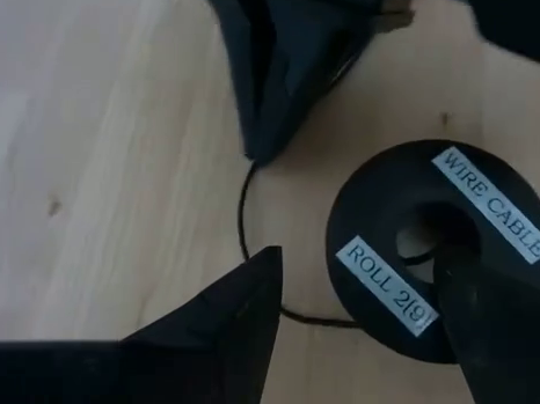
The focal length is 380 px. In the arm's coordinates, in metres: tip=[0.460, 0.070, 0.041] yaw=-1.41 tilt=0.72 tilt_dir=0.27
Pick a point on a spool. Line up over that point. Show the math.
Spool: at (369, 207)
Where the gripper would land: (359, 264)
Offset right in the picture ≈ 0.004 m
Offset up in the picture ≈ 0.017 m
Picture right, in the arm's axes = (cos(yaw), sin(yaw)) = (cos(-1.41), sin(-1.41)) = (0.160, -0.987)
Picture up, in the arm's axes = (-sin(yaw), cos(yaw)) = (0.987, 0.160)
Move = offset right * picture right + offset up * picture up = 0.004 * (0.160, -0.987) + 0.017 * (0.987, 0.160) = (0.017, -0.001) m
New position = tip + move = (0.460, 0.070) + (0.017, -0.001) = (0.477, 0.069) m
Distance to move = sqrt(0.017^2 + (-0.001)^2) = 0.017 m
Lined up already (within 0.02 m)? 0.017 < 0.02, so yes
